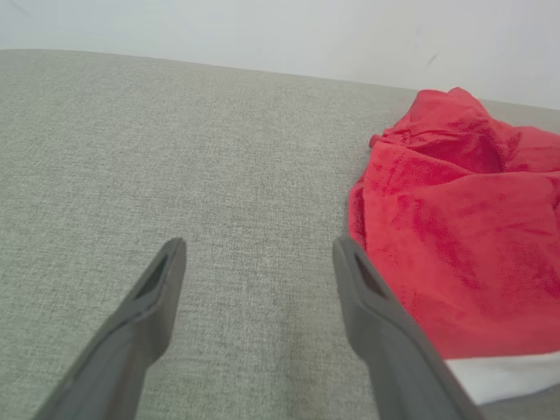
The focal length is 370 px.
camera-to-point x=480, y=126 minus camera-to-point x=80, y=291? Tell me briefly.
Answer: The range offset of point x=480, y=126 beyond point x=80, y=291 is 8.5cm.
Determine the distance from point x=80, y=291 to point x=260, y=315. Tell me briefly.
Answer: The actual distance between point x=80, y=291 and point x=260, y=315 is close to 8.0cm.
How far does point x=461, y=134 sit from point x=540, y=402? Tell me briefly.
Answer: Point x=540, y=402 and point x=461, y=134 sit about 15.4cm from each other.
